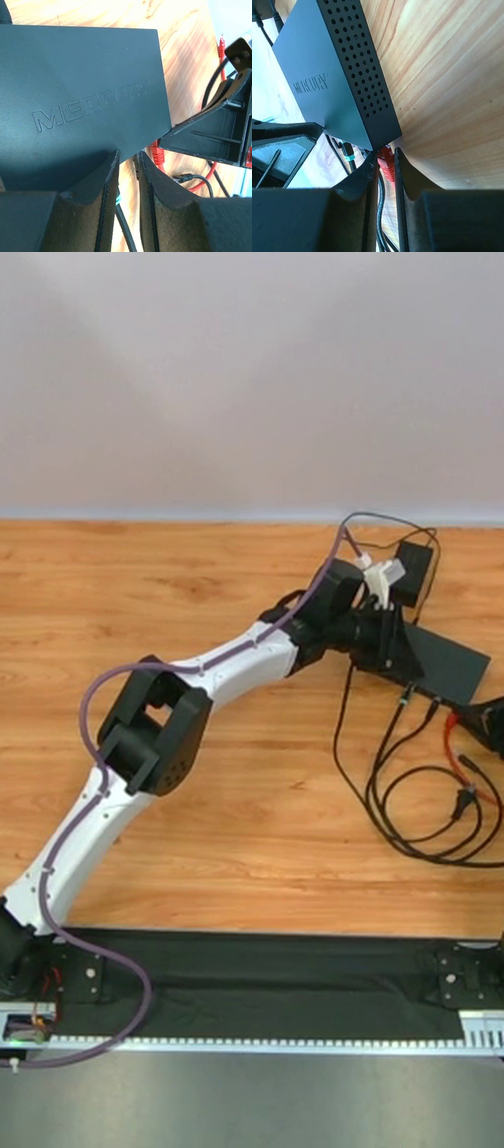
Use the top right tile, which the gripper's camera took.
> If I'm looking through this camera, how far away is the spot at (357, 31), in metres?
0.116 m
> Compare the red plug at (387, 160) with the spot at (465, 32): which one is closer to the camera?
the spot at (465, 32)
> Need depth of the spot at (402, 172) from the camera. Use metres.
0.095 m
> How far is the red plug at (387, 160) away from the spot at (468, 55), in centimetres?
8.9 cm
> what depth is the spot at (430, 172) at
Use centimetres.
13.3 cm
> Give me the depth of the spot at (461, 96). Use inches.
3.5 in
